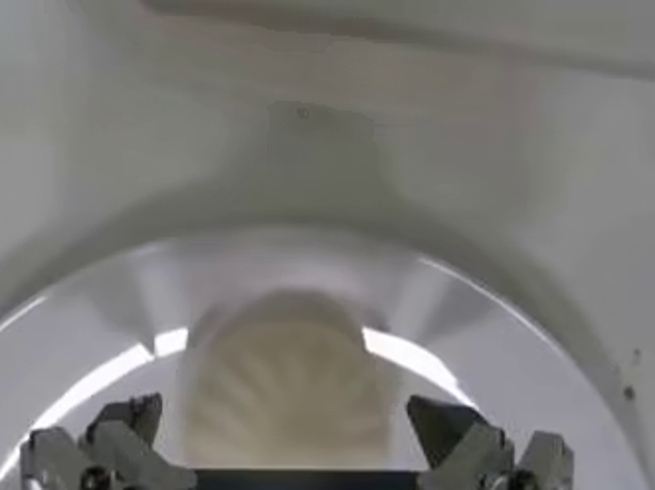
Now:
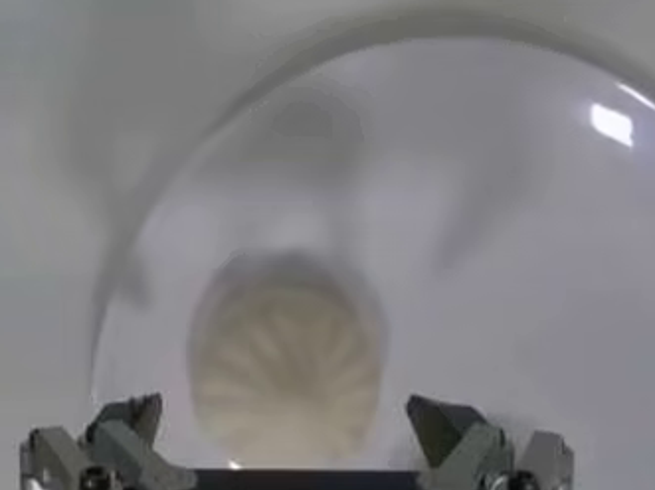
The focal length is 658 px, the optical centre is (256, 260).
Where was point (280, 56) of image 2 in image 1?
[76, 230]
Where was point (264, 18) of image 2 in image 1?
[58, 186]
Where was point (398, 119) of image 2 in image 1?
[208, 311]
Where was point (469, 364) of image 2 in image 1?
out of view
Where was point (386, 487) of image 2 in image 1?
on the gripper
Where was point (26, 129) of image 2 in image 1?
out of view
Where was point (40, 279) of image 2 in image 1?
out of view
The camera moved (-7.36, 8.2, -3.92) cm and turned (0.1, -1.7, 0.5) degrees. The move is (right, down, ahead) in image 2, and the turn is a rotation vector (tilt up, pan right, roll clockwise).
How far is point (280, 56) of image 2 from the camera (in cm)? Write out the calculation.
Same point in image 1: (76, 230)
Lens distortion: small
Corrected for the turn = (76, 230) rotated by (-0.1, 1.7, -0.5) degrees = (97, 233)
Parallax in x = 97 - 280 = -183 px
Pixels from centre = 97 - 256 = -159 px
Depth = (focal length · move right - pixels from centre · move ahead) / parallax = (658 · (-7.36) - (-159) · (-3.92)) / (-183) = (-4842.88 - 623.28) / (-183) = -5466.16 / (-183) = 29.9 cm
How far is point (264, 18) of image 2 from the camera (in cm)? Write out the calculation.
Same point in image 1: (58, 186)
Lens distortion: small
Corrected for the turn = (58, 186) rotated by (-0.1, 1.7, -0.5) degrees = (79, 189)
Parallax in x = 79 - 264 = -185 px
Pixels from centre = 79 - 256 = -177 px
Depth = (focal length · move right - pixels from centre · move ahead) / parallax = (658 · (-7.36) - (-177) · (-3.92)) / (-185) = (-4842.88 - 693.84) / (-185) = -5536.72 / (-185) = 29.9 cm
